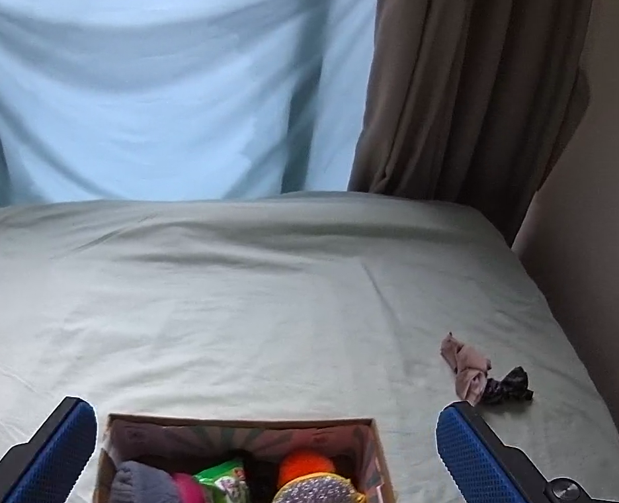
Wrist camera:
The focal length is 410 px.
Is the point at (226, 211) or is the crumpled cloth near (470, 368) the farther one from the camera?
The point at (226, 211)
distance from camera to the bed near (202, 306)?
About 639mm
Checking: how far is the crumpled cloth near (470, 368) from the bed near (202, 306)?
About 433mm
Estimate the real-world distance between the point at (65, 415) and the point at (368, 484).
About 419mm
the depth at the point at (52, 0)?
About 663mm
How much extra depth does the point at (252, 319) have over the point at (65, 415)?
About 551mm
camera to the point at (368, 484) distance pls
About 412mm
